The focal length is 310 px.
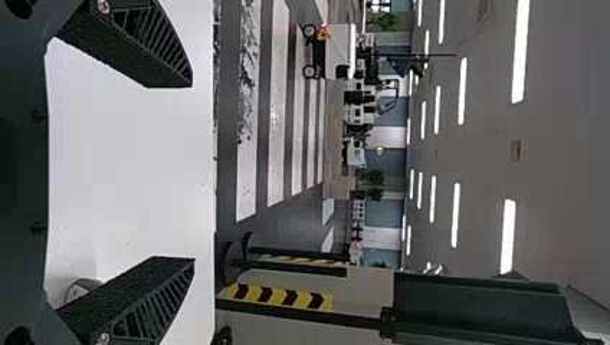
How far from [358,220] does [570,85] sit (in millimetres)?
10848

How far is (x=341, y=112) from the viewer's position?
27.535ft

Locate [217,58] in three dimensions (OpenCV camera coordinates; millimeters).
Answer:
(-612, -754, 2074)

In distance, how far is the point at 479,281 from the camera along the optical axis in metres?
1.428

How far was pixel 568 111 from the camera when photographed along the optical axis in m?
2.692

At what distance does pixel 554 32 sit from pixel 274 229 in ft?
11.208

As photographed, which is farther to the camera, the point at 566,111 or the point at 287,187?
the point at 287,187

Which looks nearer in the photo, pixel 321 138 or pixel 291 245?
pixel 291 245

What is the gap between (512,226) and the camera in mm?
3616

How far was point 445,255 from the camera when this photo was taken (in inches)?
262.61

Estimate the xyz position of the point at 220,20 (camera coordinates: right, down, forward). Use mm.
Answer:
(-601, -1017, 2100)

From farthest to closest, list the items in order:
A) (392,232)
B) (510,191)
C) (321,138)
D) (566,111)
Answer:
(392,232), (321,138), (510,191), (566,111)

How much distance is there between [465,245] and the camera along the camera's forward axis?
5.389 metres

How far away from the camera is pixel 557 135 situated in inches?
112.13

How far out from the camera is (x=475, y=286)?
55.56 inches

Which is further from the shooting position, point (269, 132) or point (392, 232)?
point (392, 232)

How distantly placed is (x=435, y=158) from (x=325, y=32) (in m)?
5.463

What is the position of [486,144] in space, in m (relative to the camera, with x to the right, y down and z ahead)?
(2.620, -0.396, 4.599)

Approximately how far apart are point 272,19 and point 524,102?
2.924 metres

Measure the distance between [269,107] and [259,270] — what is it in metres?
1.563

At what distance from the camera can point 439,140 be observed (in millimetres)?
7950

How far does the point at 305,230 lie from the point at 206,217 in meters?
4.679

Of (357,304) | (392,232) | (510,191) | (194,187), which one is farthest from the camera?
(392,232)
